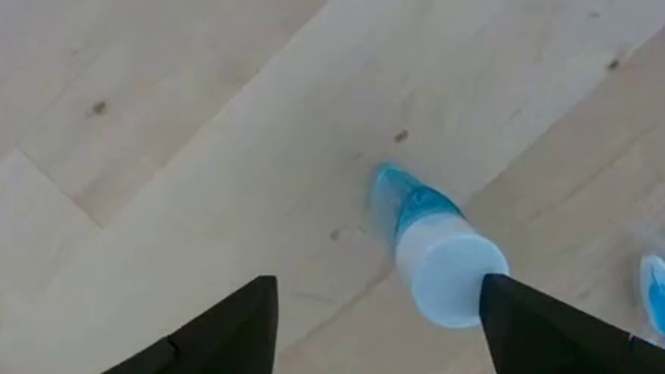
> camera to the white cap at (437, 250) distance pls
(Unit: centimetres) Digits only.
12.2
> How far does the camera sit from point (245, 315) (centimetres)? Digits only.
8.1
> Is point (264, 247) less than 44cm out from the lens? Answer yes or no.
Yes.
> How far away from the viewer does point (79, 309) sit (centimetres)? Digits only.
21.1
> The white cap at (437, 250) to point (79, 309), how far (centimetres)? Digits only.
16.7
> Depth estimate for point (513, 34), please. (Unit: centimetres) Digits only.
18.8
